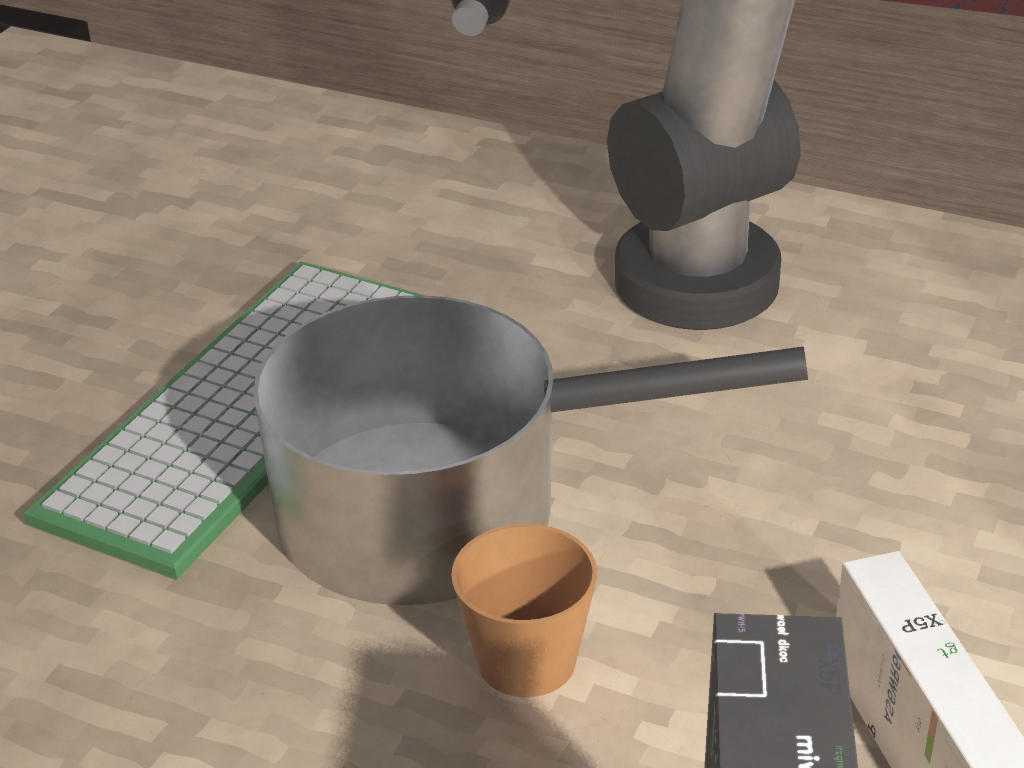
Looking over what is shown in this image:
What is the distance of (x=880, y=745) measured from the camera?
1.060 metres

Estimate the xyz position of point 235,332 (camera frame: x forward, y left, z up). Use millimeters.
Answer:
(1399, 219, 41)

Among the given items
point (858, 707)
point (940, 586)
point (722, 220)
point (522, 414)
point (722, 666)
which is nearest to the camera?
point (722, 666)

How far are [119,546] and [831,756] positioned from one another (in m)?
0.638

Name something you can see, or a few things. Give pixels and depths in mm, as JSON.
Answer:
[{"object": "cup", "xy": [525, 590], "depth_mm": 1136}]

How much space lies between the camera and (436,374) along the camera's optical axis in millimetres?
1294

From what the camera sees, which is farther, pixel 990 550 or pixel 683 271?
pixel 683 271

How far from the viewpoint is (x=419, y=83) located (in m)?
3.377

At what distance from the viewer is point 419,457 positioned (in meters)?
1.289

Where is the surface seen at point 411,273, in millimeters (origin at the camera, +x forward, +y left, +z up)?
(1492, 85, 93)

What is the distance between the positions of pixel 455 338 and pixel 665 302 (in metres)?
0.213

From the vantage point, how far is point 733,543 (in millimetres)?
1212

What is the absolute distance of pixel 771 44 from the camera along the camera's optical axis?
1.278 meters

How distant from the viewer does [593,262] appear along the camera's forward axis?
4.919ft

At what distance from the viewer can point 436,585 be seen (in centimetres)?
116.3

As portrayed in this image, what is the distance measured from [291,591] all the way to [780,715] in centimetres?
52.8

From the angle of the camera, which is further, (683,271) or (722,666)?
(683,271)

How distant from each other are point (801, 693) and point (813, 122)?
8.505ft
